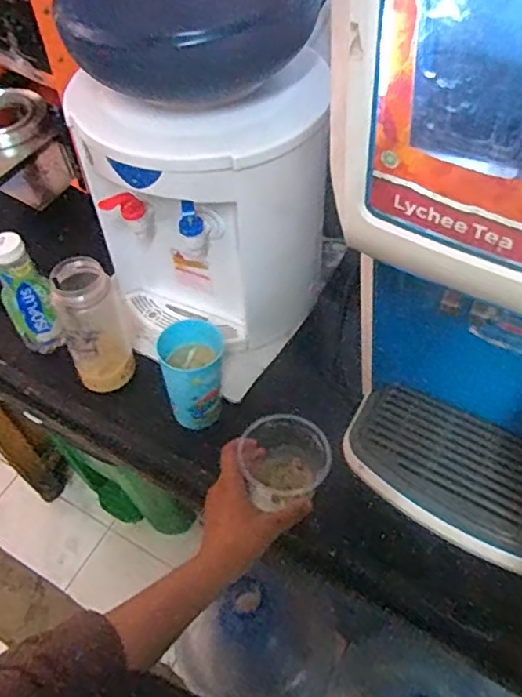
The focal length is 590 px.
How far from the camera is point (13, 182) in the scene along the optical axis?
39.47 inches

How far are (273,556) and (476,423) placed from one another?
506 millimetres

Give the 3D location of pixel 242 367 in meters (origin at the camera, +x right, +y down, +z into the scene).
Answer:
(-0.025, 0.021, 0.812)

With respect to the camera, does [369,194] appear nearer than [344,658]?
Yes

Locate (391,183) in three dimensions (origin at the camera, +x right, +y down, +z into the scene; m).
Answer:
(0.078, -0.099, 0.337)

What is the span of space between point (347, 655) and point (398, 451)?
533 millimetres

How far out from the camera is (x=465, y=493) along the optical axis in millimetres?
585

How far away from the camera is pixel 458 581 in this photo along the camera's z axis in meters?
1.00

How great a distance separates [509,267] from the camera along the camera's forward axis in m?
0.33

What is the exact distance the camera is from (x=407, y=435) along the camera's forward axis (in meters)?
0.62

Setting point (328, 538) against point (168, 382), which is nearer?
point (168, 382)

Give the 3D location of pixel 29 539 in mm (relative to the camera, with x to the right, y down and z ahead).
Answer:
(-587, 472, 1567)

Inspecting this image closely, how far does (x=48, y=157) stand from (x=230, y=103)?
544 millimetres

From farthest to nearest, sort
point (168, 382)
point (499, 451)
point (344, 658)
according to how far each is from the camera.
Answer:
point (344, 658) > point (168, 382) > point (499, 451)

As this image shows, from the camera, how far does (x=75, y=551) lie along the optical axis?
4.931 ft

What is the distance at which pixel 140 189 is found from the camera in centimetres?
59.8

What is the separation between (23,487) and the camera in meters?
1.63

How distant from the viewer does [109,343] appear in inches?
28.56

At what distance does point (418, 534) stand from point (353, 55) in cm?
89.0

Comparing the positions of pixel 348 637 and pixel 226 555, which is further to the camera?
pixel 348 637

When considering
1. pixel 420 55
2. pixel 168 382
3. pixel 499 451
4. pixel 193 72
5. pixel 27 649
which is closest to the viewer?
pixel 420 55

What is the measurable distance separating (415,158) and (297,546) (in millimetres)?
816

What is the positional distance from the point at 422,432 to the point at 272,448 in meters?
0.15
